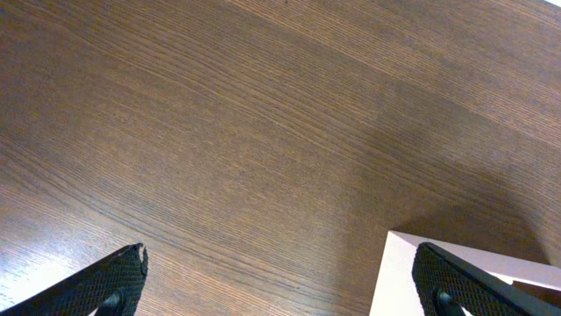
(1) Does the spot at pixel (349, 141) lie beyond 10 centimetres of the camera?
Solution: yes
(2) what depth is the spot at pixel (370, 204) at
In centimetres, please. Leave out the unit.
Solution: 31.0
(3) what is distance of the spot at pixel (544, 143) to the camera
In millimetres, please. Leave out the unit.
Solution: 314
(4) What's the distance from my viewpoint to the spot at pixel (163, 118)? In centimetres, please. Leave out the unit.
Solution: 31.0
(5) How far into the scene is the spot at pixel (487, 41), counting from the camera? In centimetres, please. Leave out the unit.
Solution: 31.6
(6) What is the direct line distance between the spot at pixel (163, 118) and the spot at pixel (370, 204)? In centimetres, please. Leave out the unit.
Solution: 24.5
